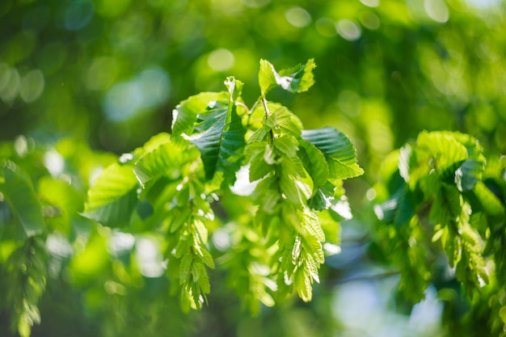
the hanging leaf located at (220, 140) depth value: 52.8 cm
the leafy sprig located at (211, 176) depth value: 53.9 cm
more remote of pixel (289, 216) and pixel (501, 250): pixel (501, 250)
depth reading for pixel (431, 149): 61.7 cm
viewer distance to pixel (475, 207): 59.5 cm
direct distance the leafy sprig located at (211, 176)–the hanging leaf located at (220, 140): 2.8 cm
